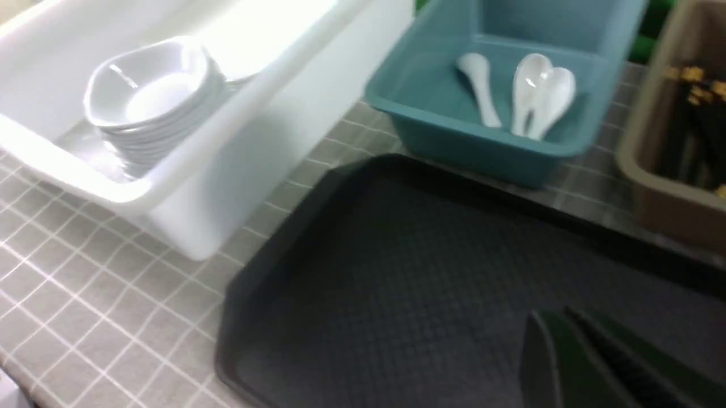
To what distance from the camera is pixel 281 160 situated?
565 mm

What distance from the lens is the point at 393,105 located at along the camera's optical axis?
0.518 meters

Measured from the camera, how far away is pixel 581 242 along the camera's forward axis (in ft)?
1.611

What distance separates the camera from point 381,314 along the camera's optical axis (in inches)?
18.51

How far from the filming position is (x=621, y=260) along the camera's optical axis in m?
0.474

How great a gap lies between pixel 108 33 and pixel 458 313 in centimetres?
62.7

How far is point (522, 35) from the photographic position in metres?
0.691

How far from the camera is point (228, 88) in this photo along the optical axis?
51.9cm

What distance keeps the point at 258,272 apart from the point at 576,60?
1.560 ft

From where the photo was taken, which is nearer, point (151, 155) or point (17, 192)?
point (151, 155)

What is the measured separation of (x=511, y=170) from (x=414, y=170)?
0.105 metres

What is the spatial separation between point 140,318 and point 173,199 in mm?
140

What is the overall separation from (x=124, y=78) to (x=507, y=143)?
39.1 centimetres

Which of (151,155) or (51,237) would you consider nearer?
(151,155)

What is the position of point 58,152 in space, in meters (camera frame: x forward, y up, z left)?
(0.466, 0.055, 0.284)

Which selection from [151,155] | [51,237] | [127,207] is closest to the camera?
[127,207]

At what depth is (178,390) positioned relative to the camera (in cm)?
45.3

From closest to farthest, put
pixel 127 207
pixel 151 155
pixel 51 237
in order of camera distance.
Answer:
pixel 127 207, pixel 151 155, pixel 51 237

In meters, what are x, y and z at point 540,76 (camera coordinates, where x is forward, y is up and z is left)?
(0.622, 0.165, -0.202)

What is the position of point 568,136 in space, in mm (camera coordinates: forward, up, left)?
(579, 86, -219)

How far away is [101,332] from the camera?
50.2 centimetres

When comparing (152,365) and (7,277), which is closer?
(152,365)

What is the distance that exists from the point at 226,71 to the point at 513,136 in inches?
16.58
